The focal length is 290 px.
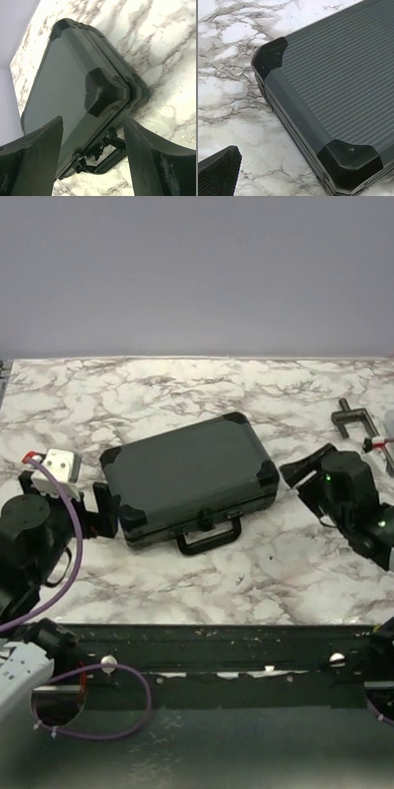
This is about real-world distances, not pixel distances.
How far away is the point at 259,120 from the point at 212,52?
0.143m

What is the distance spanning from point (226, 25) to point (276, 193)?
29.1 centimetres

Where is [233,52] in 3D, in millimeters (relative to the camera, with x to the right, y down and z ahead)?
(-98, -71, 479)

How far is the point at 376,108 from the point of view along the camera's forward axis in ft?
1.020

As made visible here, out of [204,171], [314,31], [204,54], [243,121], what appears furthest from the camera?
[204,54]

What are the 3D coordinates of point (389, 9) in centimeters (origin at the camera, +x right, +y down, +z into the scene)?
(12.7, -12.0, 38.3)

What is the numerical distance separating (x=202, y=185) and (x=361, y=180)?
19.6cm

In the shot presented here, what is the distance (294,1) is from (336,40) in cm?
20.2

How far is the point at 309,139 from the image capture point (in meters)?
0.300

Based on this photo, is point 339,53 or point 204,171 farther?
point 339,53

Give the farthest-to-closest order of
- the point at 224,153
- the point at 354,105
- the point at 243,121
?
the point at 243,121, the point at 354,105, the point at 224,153

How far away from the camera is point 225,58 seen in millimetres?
475

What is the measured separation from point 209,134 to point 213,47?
5.82 inches

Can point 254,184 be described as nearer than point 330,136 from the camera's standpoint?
No

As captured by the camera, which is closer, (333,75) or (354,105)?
(354,105)

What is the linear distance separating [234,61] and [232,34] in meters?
0.054

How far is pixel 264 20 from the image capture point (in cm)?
51.0

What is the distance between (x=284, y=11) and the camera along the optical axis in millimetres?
518

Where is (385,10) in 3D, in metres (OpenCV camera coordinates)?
(0.121, -0.118, 0.383)

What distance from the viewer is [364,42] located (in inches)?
14.08

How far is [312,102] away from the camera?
31.8cm

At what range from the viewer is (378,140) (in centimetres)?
28.9

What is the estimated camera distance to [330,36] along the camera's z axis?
1.194ft
